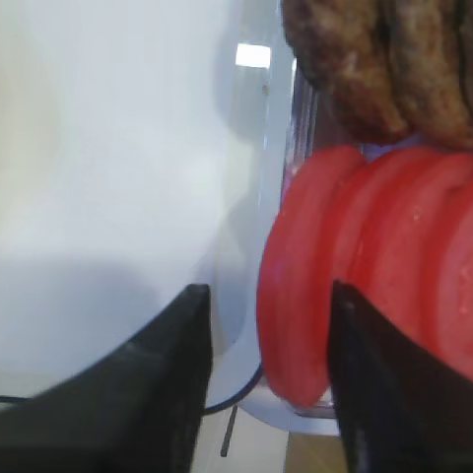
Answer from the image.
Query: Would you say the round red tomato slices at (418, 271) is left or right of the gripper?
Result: The round red tomato slices at (418, 271)? right.
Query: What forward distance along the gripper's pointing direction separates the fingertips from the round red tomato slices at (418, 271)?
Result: Estimated 2.8 cm.
